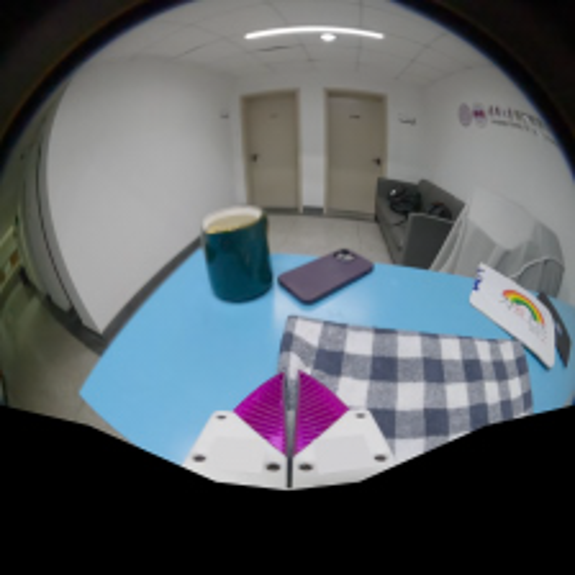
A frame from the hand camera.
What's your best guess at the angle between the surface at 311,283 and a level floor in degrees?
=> 2 deg
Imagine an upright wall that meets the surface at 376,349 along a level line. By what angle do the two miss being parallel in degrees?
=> 89 deg
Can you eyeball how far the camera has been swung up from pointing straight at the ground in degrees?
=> 54 deg
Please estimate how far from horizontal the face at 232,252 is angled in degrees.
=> 84 deg
